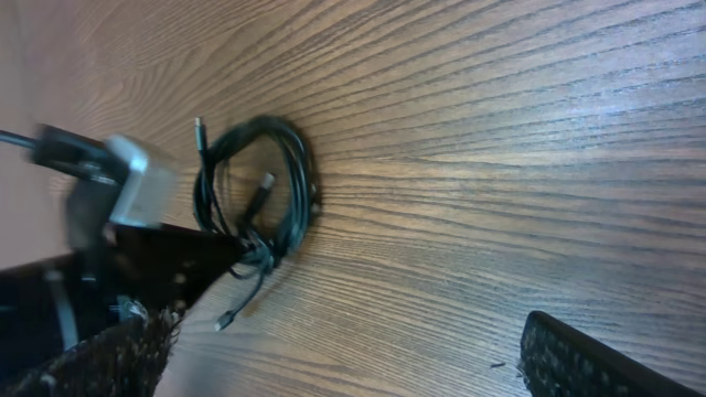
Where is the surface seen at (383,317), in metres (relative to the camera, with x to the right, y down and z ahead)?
(0.024, 0.085, 0.254)

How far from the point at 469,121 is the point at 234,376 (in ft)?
1.213

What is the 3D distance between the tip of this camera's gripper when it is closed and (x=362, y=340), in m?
0.190

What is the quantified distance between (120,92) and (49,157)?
345 millimetres

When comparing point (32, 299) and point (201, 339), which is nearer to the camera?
point (32, 299)

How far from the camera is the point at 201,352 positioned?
43.9 centimetres

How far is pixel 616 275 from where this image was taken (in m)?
0.165

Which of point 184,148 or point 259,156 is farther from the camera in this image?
point 184,148

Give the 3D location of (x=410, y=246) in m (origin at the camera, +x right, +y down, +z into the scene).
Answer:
(0.039, 0.032, 0.232)

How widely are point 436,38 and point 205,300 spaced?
1.206 ft

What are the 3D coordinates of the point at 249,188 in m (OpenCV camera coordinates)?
(-0.092, -0.008, 0.329)

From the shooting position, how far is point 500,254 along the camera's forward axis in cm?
19.7

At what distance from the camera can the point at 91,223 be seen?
0.639 ft

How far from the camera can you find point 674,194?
14.8 centimetres

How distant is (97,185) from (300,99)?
146 mm

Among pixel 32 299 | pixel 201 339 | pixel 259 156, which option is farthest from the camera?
pixel 201 339

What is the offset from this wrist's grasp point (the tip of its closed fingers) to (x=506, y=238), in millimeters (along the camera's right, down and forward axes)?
(85, -12, 99)

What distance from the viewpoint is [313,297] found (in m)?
0.297

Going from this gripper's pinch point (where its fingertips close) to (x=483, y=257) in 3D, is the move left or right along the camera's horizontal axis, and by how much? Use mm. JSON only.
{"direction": "right", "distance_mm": 76}

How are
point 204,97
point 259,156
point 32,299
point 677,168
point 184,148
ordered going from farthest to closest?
point 184,148, point 204,97, point 259,156, point 32,299, point 677,168

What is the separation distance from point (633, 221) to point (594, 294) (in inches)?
1.57

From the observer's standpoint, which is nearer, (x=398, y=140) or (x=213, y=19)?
(x=398, y=140)

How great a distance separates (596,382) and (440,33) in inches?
7.18

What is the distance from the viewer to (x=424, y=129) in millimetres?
214

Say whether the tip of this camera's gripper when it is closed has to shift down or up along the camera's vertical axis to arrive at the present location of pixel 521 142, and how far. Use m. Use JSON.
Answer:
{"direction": "up", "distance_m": 0.062}

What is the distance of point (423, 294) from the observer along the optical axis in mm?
231

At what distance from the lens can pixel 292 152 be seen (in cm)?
27.9
